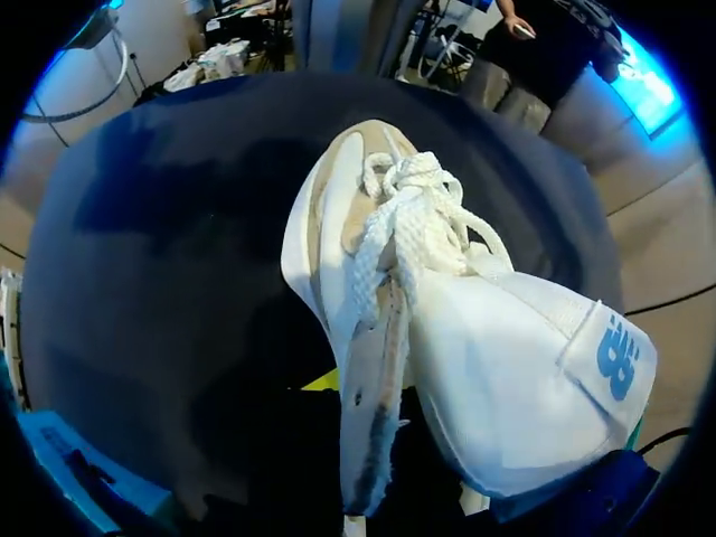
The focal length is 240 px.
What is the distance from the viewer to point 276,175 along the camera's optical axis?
23.7 centimetres

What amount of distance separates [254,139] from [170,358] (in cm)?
27.3

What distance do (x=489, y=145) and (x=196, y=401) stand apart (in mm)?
535

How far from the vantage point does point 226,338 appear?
7.46 inches

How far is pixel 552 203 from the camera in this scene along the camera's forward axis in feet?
1.034

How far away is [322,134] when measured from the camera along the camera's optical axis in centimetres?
26.1

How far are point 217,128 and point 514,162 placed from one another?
0.481 meters

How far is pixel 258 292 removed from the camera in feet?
0.673

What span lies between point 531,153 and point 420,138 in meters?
0.292

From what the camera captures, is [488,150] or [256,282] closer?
[256,282]

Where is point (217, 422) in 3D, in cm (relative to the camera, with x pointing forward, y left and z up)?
(16.6, 13.3, -14.3)

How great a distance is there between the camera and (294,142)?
252 millimetres

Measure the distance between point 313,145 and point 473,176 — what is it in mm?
220

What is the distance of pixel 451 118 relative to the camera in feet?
1.031

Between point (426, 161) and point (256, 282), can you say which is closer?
point (426, 161)

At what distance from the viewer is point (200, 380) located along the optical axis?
0.572 ft

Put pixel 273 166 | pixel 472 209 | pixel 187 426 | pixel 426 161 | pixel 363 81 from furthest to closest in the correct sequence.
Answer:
pixel 363 81
pixel 472 209
pixel 273 166
pixel 187 426
pixel 426 161

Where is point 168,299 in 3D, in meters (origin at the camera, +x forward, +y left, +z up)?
(0.187, 0.193, -0.026)

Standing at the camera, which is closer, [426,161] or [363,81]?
[426,161]

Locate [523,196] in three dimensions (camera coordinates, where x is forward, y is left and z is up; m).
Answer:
(0.297, -0.270, 0.126)

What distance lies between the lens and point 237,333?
19.3 centimetres

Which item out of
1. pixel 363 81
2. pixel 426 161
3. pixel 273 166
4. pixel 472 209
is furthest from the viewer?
pixel 363 81

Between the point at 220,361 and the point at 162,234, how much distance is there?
15.9cm
